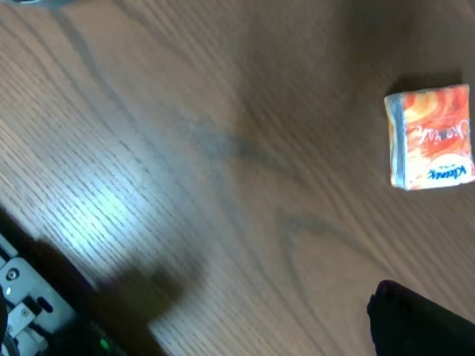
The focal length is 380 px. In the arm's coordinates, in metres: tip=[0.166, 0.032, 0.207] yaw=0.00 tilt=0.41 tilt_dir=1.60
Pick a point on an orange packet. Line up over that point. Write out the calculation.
Orange packet: pixel (429, 113)
Spot straight below the gripper: (186, 198)
Gap right in the image ~ 0.175 m
Gap up in the image ~ 0.069 m
Image right, in the arm's axes = (cos(yaw), sin(yaw)) = (cos(0.00), sin(0.00)) = (1.000, 0.000)
Image up, in the arm's axes = (-sin(yaw), cos(yaw)) = (0.000, 1.000)
Move = gap right * image right + gap up * image up = 0.175 * (1.000, 0.000) + 0.069 * (0.000, 1.000) = (0.175, 0.069) m
Goal = tip + move = (0.166, 0.032) + (0.175, 0.069) = (0.341, 0.101) m
Length of the move = sqrt(0.175**2 + 0.069**2) = 0.188 m
Lined up to begin with (within 0.02 m)? 0.188 >= 0.02, so no
